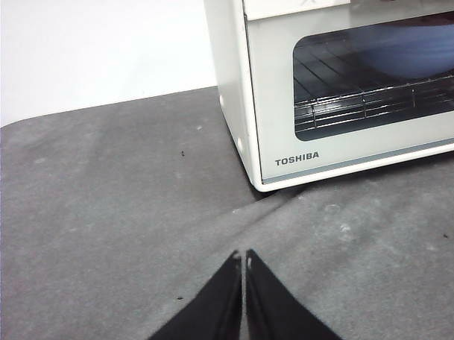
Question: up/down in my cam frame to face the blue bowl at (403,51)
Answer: up

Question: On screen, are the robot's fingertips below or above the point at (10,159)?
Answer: below

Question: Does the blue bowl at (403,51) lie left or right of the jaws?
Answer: right

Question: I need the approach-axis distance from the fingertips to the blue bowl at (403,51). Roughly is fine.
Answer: 21 cm

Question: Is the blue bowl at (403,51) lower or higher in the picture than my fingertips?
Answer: higher

